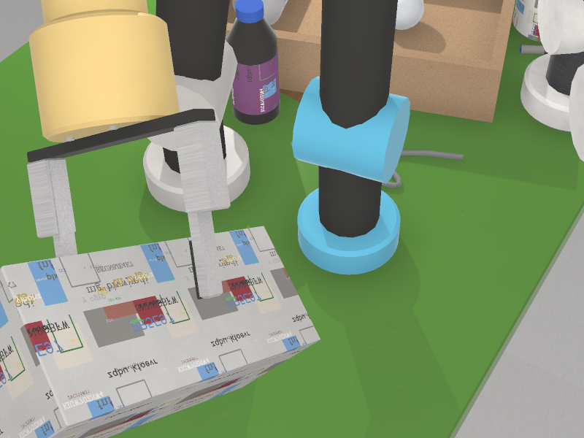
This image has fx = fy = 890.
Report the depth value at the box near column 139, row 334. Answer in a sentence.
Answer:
The depth of the box near column 139, row 334 is 41.6 centimetres.
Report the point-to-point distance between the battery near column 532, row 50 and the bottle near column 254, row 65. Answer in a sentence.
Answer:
Measured in 3D, the distance from the battery near column 532, row 50 to the bottle near column 254, row 65 is 36.6 centimetres.
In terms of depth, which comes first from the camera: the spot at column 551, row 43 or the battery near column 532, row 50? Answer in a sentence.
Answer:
The spot at column 551, row 43 and the battery near column 532, row 50 differ in depth, and the closer of them is the spot at column 551, row 43.
